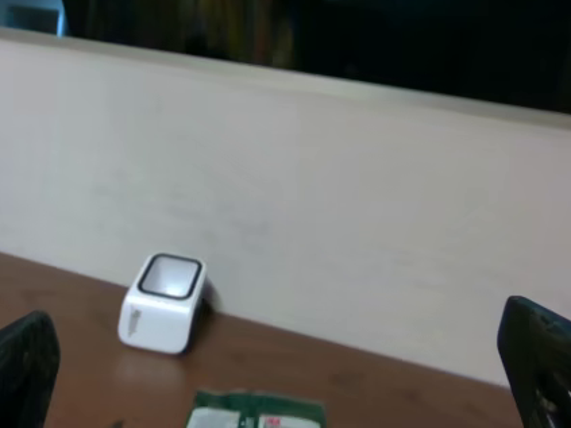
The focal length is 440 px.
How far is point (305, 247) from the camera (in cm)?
64.4
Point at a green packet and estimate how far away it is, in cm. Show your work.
Location: (250, 403)
Edges: (193, 409), (323, 409)
Size in pixels = 323 - 193 = 130 px
Physical size ~ 13.5 cm
Distance = focal length * physical size / size in pixels = 440 * 13.5 / 130 = 45.7 cm
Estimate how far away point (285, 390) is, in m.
0.512
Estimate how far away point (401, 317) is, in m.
0.628
